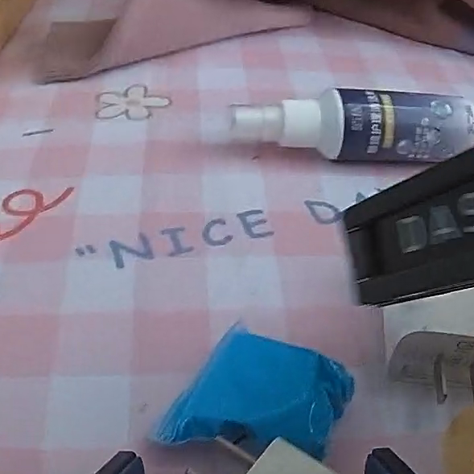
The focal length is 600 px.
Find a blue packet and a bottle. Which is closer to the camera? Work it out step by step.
Blue packet: pixel (259, 389), depth ≈ 16.4 cm
Bottle: pixel (344, 124), depth ≈ 25.0 cm
Compare the depths: 16.4 < 25.0
Closer to the camera: blue packet
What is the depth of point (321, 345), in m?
0.203
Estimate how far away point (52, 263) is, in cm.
21.6
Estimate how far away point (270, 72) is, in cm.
32.6
